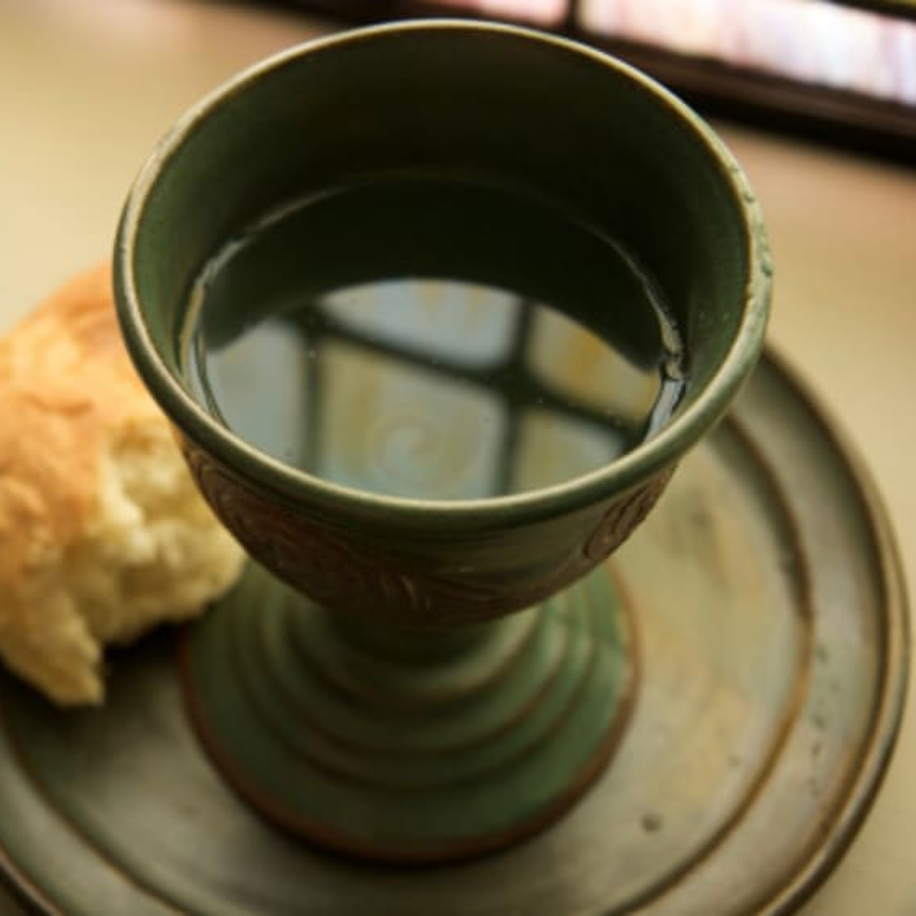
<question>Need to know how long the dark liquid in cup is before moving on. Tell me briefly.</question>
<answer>It's 8.8 cm long.</answer>
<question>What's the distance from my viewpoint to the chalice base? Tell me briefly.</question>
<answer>Close to 42.1 cm.</answer>
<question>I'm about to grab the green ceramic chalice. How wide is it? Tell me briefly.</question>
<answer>10.0 cm wide.</answer>
